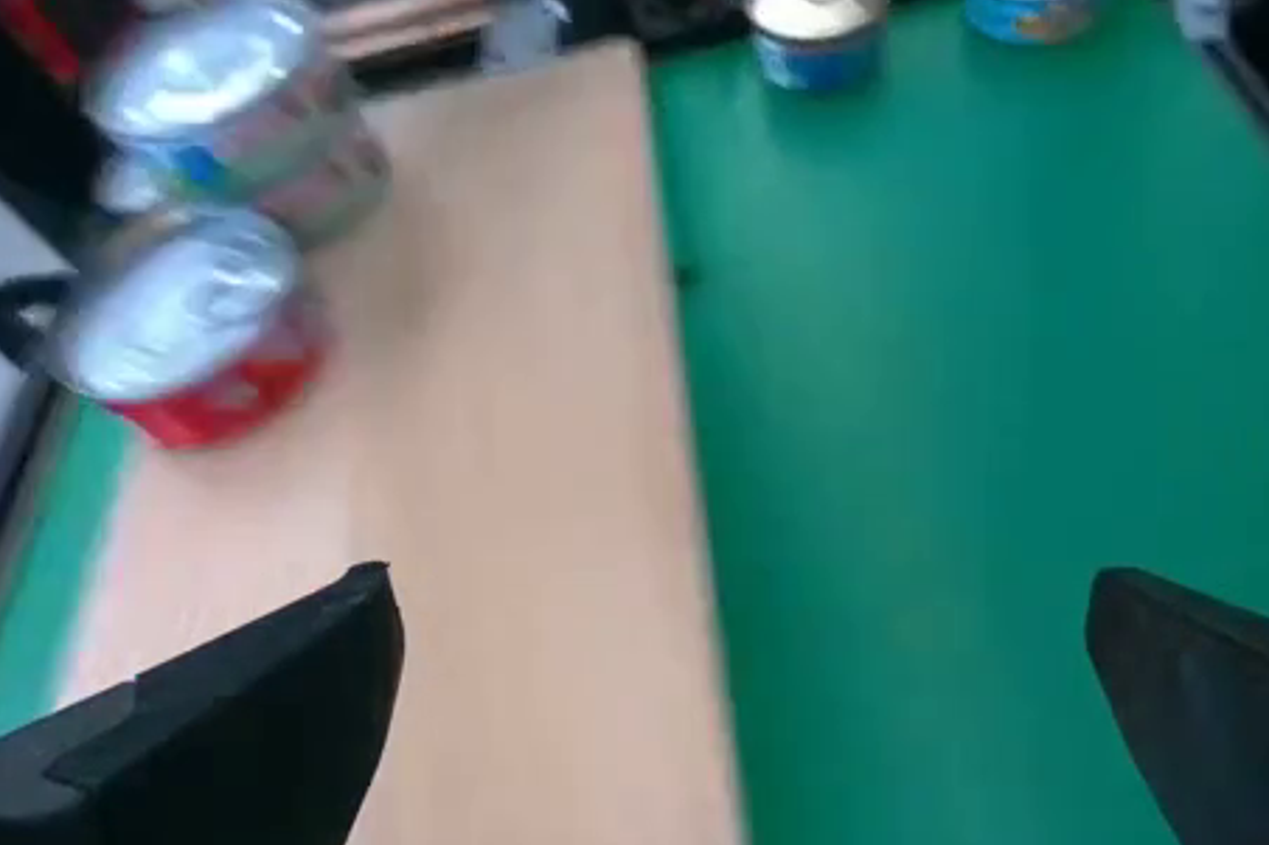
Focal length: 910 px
Q: If this image were displayed normally, would the handle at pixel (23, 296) show up on the right or left half?
A: left
Q: Which direction of camera yaw, right or left, would take the handle farther from the middle of the image?
A: right
